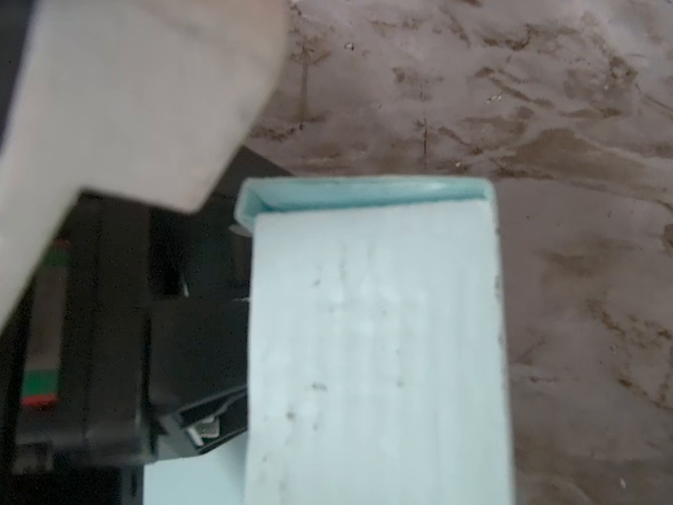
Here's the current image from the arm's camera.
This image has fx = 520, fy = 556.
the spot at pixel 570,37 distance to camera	8 inches.
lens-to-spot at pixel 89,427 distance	4 inches.
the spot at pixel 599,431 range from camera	6 inches.
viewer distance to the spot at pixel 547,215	7 inches.
